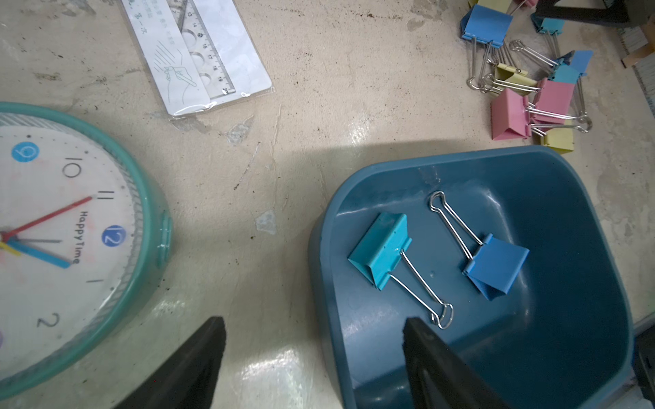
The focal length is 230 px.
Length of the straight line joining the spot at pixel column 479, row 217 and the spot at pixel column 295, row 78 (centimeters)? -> Around 21.6 centimeters, point to point.
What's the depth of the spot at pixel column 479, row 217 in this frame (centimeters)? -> Somewhere near 22.9 centimeters.
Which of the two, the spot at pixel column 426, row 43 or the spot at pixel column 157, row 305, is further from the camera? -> Looks like the spot at pixel column 426, row 43.
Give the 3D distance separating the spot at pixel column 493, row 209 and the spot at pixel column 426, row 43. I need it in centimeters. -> Looks like 18.3 centimeters.
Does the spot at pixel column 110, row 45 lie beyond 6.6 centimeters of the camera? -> Yes.
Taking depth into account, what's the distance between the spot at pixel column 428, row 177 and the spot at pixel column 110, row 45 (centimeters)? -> It comes to 24.2 centimeters.
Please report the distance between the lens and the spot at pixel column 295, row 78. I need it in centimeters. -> I'd estimate 19.5 centimeters.
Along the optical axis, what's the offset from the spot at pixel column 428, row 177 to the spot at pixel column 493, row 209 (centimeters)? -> Roughly 6.2 centimeters.
